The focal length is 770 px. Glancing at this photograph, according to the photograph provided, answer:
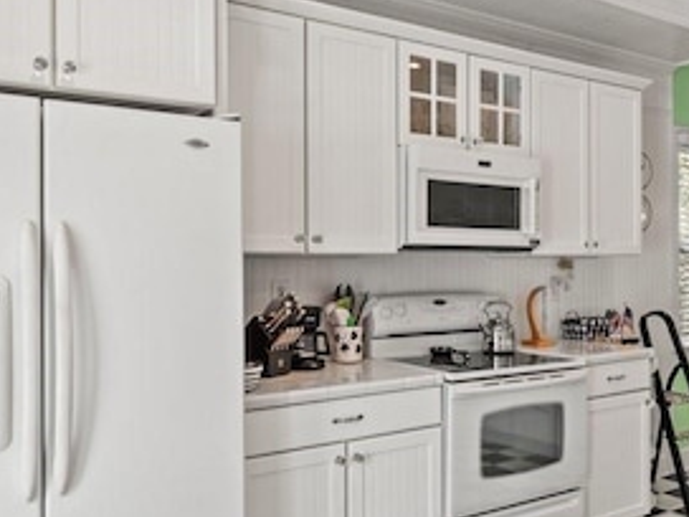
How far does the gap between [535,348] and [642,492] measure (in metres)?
0.90

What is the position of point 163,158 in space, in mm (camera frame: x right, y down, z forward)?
(-501, -284, 2313)

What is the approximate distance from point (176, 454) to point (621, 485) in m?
2.33

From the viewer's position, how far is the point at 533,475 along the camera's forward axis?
320 centimetres

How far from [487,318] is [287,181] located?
131 centimetres

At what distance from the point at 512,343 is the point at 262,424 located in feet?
4.92

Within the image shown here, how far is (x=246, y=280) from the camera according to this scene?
3268 millimetres

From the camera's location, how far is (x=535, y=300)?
408 cm

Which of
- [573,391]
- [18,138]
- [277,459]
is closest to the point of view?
[18,138]

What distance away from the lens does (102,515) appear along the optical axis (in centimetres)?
221

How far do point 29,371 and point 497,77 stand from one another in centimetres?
240

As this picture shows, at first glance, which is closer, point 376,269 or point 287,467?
point 287,467

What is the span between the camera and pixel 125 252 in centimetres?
226

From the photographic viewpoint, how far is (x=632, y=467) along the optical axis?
3.67 metres

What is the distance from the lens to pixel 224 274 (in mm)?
2397

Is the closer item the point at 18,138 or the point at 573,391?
the point at 18,138

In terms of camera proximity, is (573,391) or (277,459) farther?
(573,391)

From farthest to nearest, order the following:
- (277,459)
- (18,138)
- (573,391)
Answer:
(573,391), (277,459), (18,138)

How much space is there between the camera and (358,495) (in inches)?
112

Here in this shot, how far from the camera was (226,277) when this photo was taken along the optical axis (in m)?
2.40

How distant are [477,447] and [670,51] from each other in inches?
109

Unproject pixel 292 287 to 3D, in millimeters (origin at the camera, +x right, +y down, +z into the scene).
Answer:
(-205, 128, 3394)

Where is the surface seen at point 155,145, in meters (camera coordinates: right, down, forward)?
(-0.52, -0.32, 2.30)
